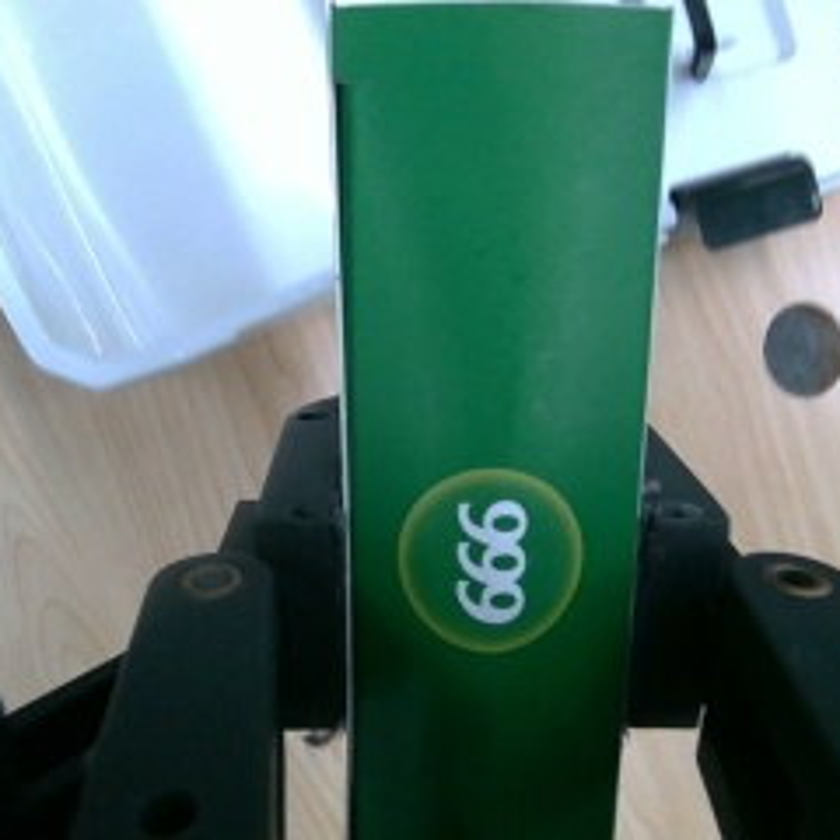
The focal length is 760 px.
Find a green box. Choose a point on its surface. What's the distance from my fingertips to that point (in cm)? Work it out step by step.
Where the fingertips would meet: pixel (457, 463), depth ≈ 11.2 cm
Green box: pixel (498, 96), depth ≈ 6.3 cm
Ahead = object depth - fingertip depth = 6.3 - 11.2 = -4.9 cm
Right of the fingertips ≈ 0.0 cm
Down from the fingertips ≈ -3.3 cm
Total distance = sqrt(ahead^2 + right^2 + down^2) = sqrt((-4.9)^2 + 0.0^2 + (-3.3)^2) = 5.9 cm
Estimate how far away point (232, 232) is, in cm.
33.5
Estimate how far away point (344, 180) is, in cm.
6.4
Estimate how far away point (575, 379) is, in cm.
6.8
